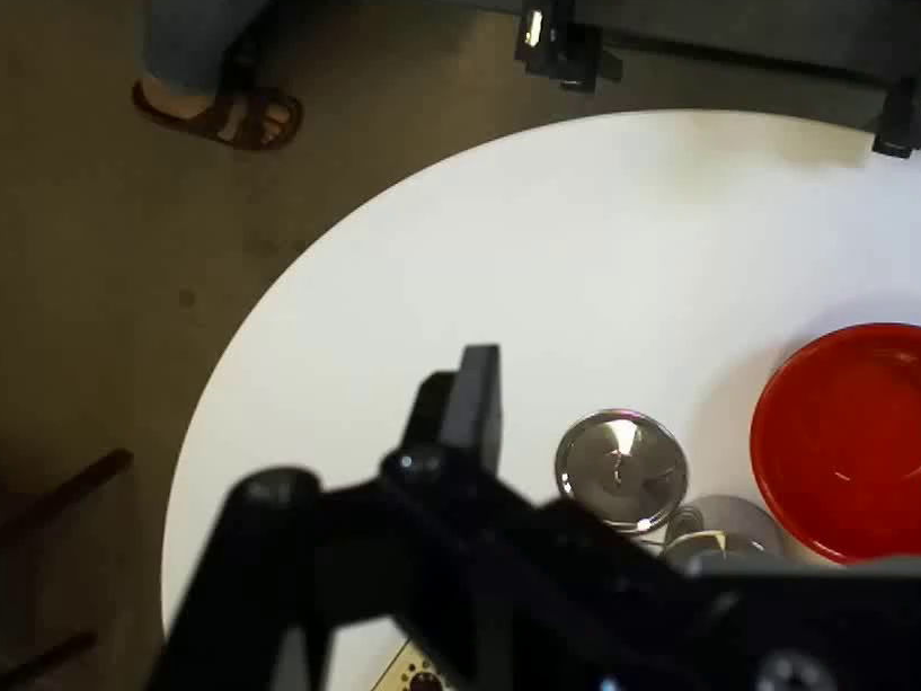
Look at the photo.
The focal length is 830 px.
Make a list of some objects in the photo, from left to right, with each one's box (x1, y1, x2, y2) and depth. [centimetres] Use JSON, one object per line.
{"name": "brown sandal", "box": [132, 82, 303, 152], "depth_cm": 142.6}
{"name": "silver metal lid", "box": [555, 409, 688, 533], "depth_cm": 61.5}
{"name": "metal cup", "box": [662, 495, 783, 575], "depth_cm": 54.5}

